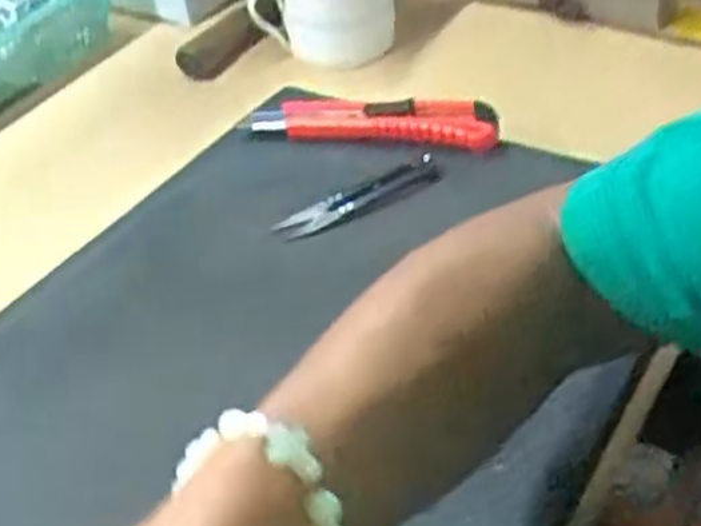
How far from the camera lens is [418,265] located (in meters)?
0.30

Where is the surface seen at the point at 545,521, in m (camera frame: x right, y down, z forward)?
(0.076, 0.101, 0.374)

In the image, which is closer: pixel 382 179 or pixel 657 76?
pixel 382 179

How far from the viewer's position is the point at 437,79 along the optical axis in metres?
0.69

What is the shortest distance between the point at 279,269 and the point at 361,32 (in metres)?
0.25

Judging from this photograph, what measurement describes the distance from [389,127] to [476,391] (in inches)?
12.08

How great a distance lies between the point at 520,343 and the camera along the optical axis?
29.6 cm

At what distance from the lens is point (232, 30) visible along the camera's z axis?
723 mm

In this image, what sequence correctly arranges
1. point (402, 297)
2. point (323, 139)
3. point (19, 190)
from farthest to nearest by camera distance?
point (19, 190), point (323, 139), point (402, 297)

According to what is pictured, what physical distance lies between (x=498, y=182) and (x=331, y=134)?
0.11 m

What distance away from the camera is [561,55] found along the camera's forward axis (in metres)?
0.71

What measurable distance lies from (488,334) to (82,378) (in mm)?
276

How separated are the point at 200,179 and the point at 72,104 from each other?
0.591 ft

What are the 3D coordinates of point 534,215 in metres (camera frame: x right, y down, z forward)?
(0.064, -0.016, 0.330)

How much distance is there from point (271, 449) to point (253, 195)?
0.33m

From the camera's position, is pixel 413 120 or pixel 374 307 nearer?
pixel 374 307

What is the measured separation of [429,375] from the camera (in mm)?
268

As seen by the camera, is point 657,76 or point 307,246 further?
point 657,76

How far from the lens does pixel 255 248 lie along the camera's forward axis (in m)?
0.52

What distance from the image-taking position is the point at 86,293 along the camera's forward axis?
504 millimetres

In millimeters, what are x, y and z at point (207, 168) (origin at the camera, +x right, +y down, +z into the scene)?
(-85, -56, 570)

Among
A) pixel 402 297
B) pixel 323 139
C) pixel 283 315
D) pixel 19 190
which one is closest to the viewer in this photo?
pixel 402 297

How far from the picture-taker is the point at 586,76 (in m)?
0.72
